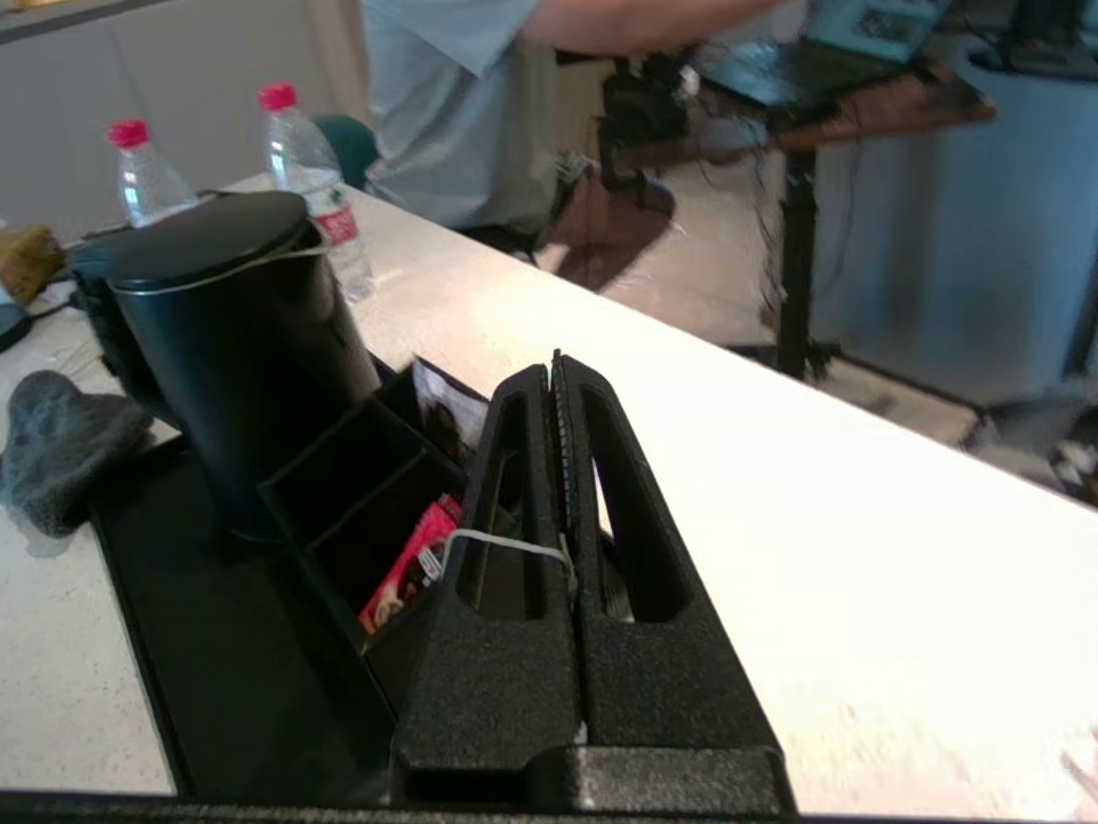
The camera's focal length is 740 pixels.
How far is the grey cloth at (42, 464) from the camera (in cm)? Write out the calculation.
True size ~ 11.6 cm
Edges: (9, 509), (95, 395)
Apparent size = sqrt((95 - 9)**2 + (509 - 395)**2) = 143 px
Distance = focal length * true size / apparent size = 740 * 11.6 / 143 = 60.0 cm
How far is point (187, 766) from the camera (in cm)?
35.2
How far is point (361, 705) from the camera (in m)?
0.358
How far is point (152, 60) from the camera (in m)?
1.886
